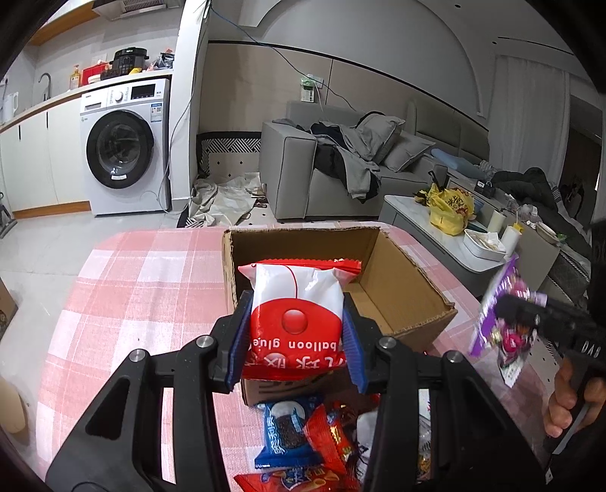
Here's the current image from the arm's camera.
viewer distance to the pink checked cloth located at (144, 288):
13.4 in
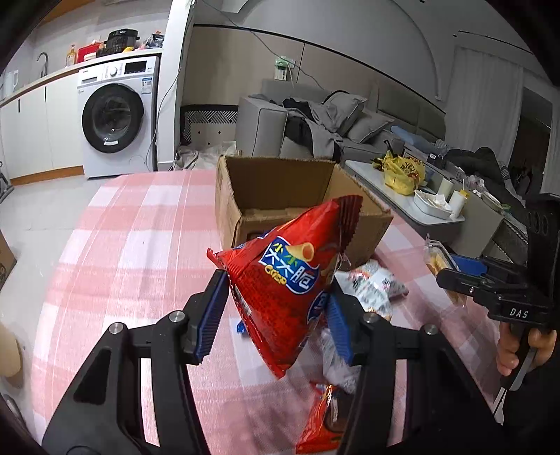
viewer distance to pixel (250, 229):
9.7 in
